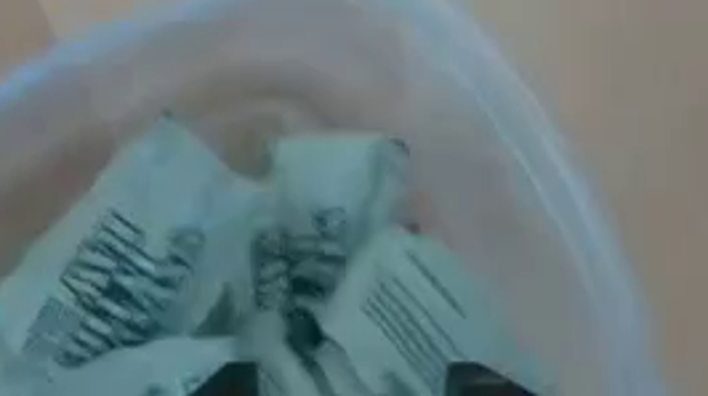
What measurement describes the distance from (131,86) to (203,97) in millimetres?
12

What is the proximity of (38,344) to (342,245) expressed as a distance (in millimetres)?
44

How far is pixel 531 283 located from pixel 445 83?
4.0cm

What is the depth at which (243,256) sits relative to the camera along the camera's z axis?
0.392 feet

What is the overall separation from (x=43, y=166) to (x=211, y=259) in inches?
1.71

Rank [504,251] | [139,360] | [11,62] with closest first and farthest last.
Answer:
[139,360]
[11,62]
[504,251]

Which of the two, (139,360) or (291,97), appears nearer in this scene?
(139,360)

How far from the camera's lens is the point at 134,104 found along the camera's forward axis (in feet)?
0.472

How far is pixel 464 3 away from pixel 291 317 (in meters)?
0.065

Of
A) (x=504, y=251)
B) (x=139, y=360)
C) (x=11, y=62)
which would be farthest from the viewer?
(x=504, y=251)

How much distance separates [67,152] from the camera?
0.470 feet

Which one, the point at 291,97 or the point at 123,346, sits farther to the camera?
the point at 291,97

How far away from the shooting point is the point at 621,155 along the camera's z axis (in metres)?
0.162

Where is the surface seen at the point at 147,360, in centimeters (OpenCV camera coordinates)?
(-2.8, 2.2, 11.5)

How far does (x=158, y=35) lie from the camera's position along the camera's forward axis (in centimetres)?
14.3

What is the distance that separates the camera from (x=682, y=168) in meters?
0.164

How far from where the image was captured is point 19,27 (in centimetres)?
13.9

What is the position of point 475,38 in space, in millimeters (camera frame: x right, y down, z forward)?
(20, -27, 153)

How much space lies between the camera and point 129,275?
0.116 m

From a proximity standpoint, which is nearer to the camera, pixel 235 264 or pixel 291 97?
pixel 235 264

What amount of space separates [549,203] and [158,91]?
7.3 centimetres

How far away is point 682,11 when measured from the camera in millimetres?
160

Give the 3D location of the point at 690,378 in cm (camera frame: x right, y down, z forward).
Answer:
(6.4, 3.5, 17.2)
